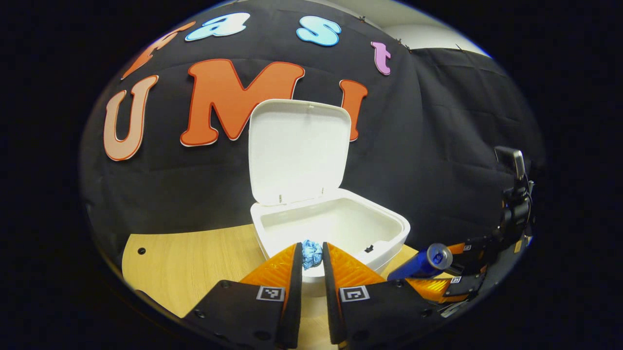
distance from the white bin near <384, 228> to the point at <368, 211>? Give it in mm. 50
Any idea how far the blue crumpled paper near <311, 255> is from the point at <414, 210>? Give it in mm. 795
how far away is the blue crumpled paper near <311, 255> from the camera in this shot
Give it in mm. 129
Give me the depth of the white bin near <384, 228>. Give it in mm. 251
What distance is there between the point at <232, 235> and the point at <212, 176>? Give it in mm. 279
